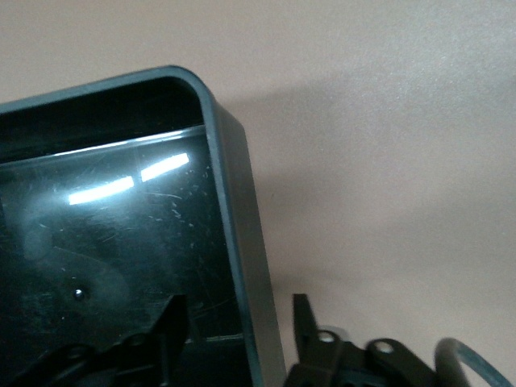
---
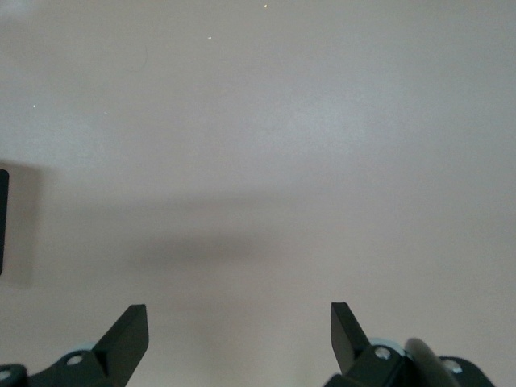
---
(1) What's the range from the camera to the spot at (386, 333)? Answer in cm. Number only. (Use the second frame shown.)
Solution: 62.3
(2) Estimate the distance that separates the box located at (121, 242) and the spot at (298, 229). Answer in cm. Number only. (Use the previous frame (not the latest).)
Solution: 12.9
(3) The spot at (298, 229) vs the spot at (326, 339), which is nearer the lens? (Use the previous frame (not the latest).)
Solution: spot at (326, 339)
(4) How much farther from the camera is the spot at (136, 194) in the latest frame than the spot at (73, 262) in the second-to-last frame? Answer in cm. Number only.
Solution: 37.5
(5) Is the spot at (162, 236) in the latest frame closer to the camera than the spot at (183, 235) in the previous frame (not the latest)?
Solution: No.
